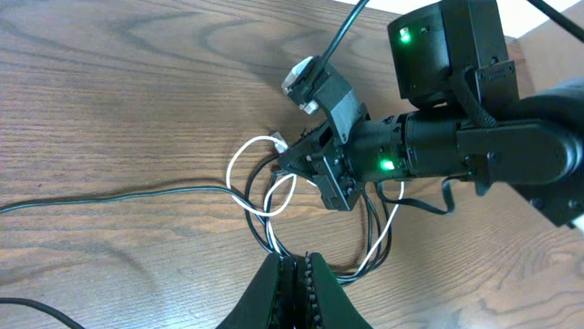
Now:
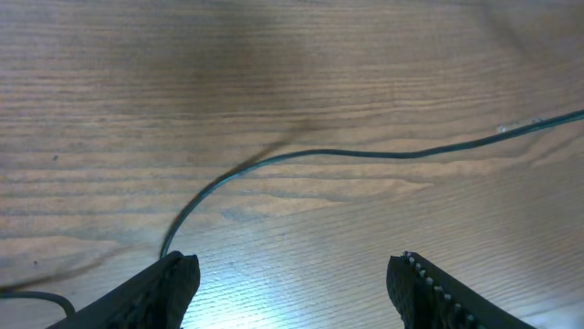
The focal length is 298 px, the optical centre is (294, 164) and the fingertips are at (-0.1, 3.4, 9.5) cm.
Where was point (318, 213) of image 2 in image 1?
[249, 231]
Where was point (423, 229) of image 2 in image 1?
[331, 244]
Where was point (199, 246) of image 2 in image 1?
[153, 256]
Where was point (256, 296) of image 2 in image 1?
[198, 297]
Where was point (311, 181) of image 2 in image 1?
[244, 206]
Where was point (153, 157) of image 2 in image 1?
[120, 186]
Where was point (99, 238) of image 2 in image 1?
[70, 249]
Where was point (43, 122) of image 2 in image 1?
[33, 157]
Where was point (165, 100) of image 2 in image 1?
[133, 144]
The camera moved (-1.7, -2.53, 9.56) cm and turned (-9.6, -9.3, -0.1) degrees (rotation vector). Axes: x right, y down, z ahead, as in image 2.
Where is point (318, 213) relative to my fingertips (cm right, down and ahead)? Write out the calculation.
In image 1: (249, 231)
Lens distortion: small
Without the rotation = (249, 231) rotated by (9.6, 9.3, 0.1) degrees = (298, 179)
Shift in y = 179 - 213 = -34 px
Pixels from centre = 179 - 164 = 15 px
Depth = (focal length * move down - pixels from centre * move ahead) / shift = (298 * (-2.53) - 15 * 9.56) / (-34) = (-753.94 - 143.4) / (-34) = -897.34 / (-34) = 26.4 cm
Right of the camera = (x - centre x) * depth / focal length = (318 - 294) * 26.4 / 298 = 2.1 cm
Down from the camera = (y - centre y) * depth / focal length = (213 - 164) * 26.4 / 298 = 4.3 cm
Offset = (right, down, depth) - fingertips = (2.1, 4.3, 26.4) - (-0.1, 3.4, 9.5) = (2.2, 0.9, 16.9) cm
Between the fingers? no
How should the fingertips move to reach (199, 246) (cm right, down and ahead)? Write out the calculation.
In image 1: (153, 256)
Lens distortion: small
Without the rotation = (153, 256) rotated by (9.6, 9.3, 0.1) degrees = (212, 200)
Shift in y = 200 - 246 = -46 px
Pixels from centre = 200 - 164 = 36 px
Depth = (focal length * move down - pixels from centre * move ahead) / shift = (298 * (-2.53) - 36 * 9.56) / (-46) = (-753.94 - 344.16) / (-46) = -1098.1 / (-46) = 23.9 cm
Right of the camera = (x - centre x) * depth / focal length = (199 - 294) * 23.9 / 298 = -7.6 cm
Down from the camera = (y - centre y) * depth / focal length = (246 - 164) * 23.9 / 298 = 6.6 cm
Offset = (right, down, depth) - fingertips = (-7.6, 6.6, 23.9) - (-0.1, 3.4, 9.5) = (-7.5, 3.2, 14.4) cm
Between the fingers? no
